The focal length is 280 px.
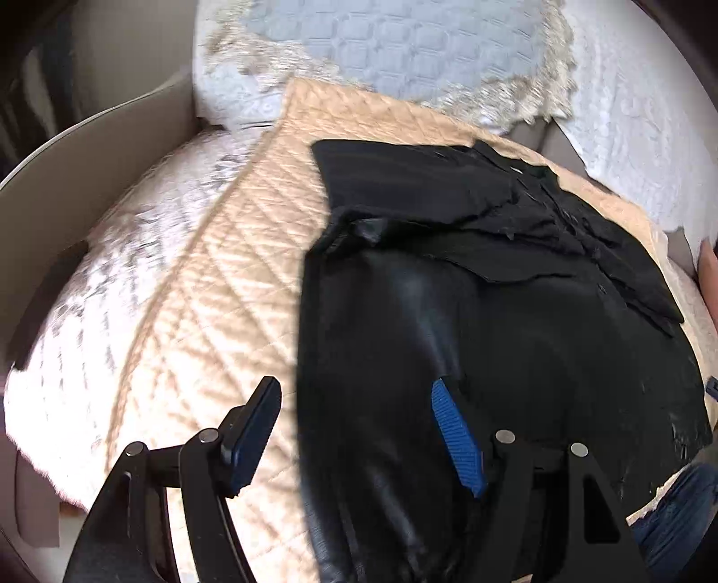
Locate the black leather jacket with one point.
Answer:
(516,323)

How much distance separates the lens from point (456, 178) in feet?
0.868

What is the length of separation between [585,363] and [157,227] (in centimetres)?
38.3

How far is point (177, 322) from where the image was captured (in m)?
0.147

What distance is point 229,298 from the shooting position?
162 millimetres

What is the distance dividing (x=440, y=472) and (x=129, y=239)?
1.020 ft

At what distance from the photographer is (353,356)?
12.8 cm

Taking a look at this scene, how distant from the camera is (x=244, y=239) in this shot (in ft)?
0.646

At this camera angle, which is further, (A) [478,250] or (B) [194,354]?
(A) [478,250]

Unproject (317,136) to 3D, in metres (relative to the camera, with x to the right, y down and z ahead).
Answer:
(-0.052, -0.237, 0.330)

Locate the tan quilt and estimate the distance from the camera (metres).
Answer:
(216, 314), 0.155 metres

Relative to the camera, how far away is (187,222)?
216mm

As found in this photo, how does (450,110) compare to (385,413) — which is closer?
(385,413)

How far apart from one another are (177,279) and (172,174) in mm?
232

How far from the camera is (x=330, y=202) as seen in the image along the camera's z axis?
21.1cm

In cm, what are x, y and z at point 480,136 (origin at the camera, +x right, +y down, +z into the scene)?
(22.0, -29.6, 37.7)

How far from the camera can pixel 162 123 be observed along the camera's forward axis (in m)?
0.286

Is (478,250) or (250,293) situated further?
(478,250)

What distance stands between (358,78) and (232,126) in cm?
23.4

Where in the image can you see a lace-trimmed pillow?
[395, 58]
